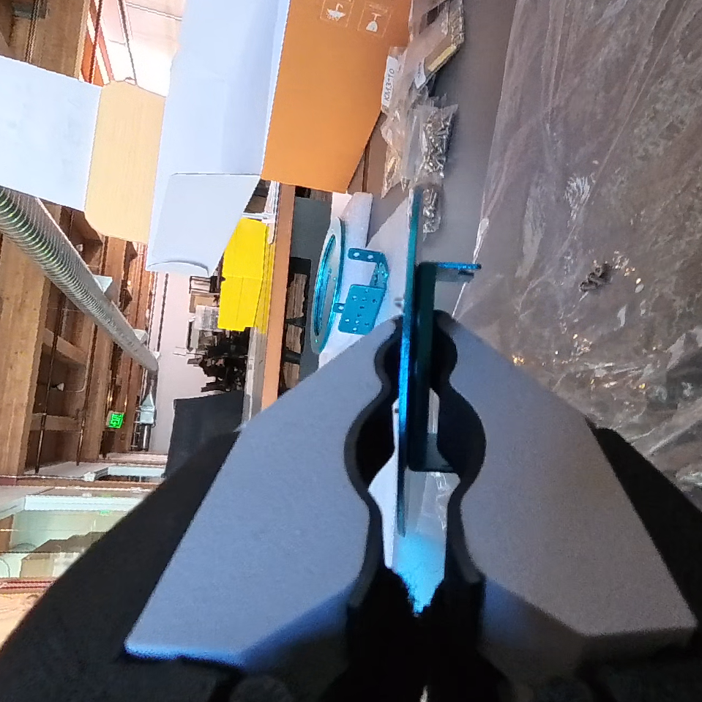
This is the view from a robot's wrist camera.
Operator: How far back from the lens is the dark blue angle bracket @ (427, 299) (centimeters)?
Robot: 12.1 centimeters
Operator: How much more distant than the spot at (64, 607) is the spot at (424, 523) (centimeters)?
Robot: 22.3 centimeters
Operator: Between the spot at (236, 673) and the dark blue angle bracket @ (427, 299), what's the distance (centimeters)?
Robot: 7.8 centimeters
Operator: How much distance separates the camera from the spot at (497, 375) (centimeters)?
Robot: 10.6 centimeters
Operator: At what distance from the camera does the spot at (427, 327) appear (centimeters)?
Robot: 12.2 centimeters
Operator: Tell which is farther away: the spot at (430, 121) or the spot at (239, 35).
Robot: the spot at (239, 35)
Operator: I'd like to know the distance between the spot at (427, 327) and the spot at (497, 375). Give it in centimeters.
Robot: 2.1 centimeters
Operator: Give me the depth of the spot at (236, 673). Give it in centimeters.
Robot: 6.3 centimeters
